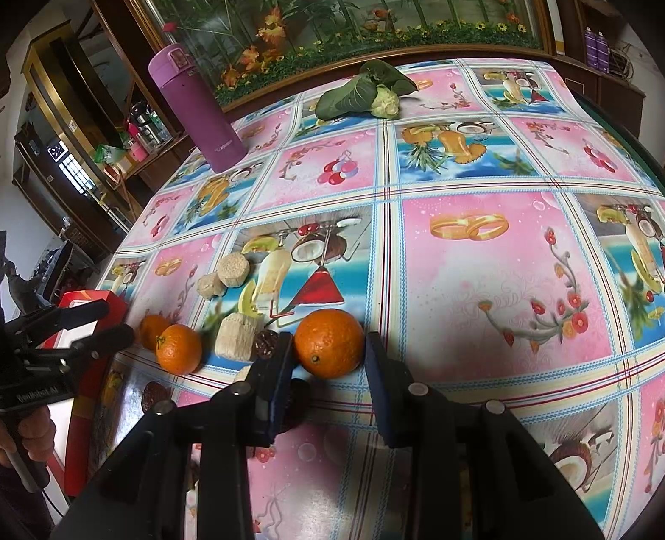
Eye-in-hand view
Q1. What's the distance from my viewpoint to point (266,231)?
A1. I'd estimate 218 millimeters.

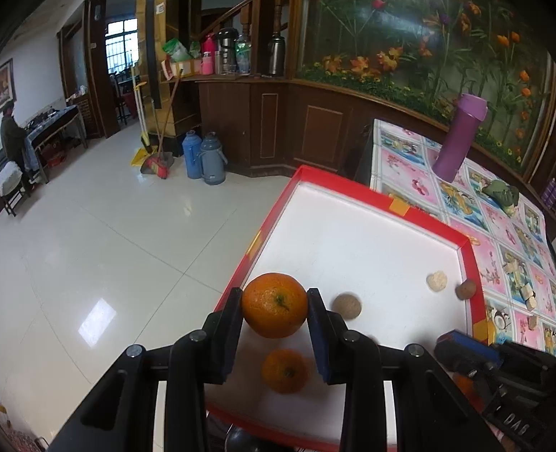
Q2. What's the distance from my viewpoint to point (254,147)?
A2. I'd estimate 1494 millimeters.

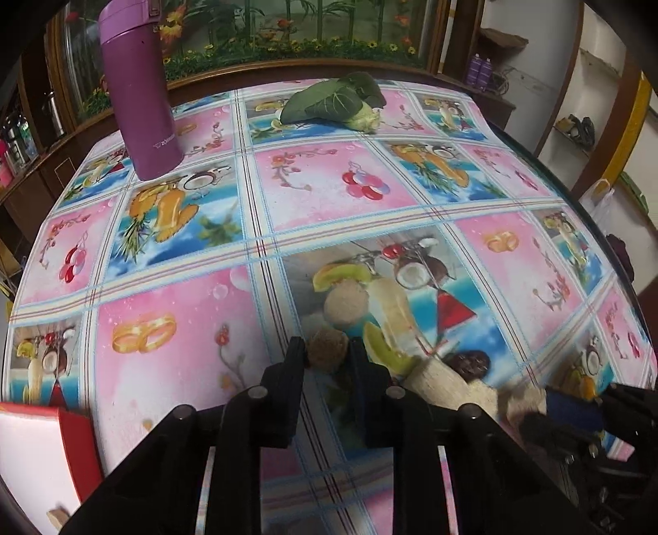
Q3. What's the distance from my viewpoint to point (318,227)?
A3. I'd estimate 182 millimeters.

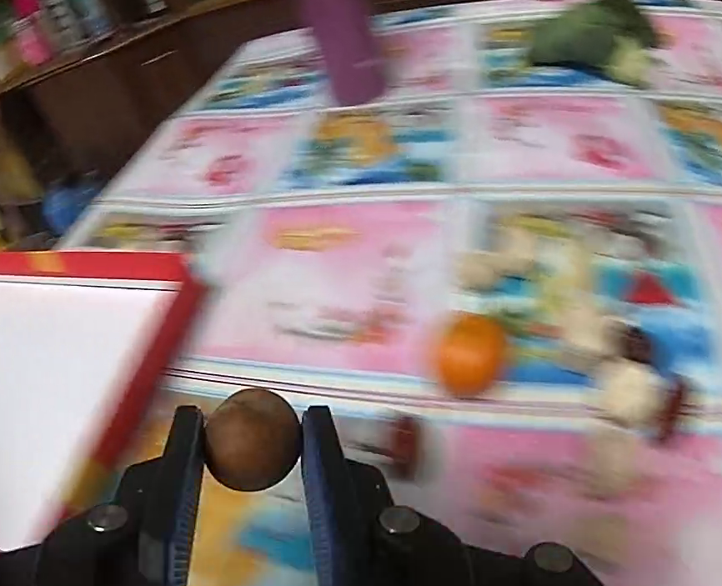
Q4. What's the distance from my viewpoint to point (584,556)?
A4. I'd estimate 156 millimeters.

